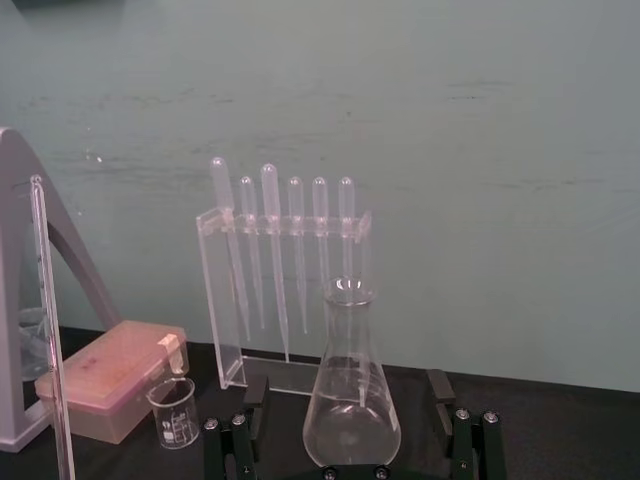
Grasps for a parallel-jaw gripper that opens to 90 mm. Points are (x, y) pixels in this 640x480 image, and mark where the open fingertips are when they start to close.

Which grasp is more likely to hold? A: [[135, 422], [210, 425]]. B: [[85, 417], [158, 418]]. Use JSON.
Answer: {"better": "A", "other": "blocked"}

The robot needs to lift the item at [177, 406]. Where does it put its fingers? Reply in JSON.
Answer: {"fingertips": [[141, 428], [209, 403]]}

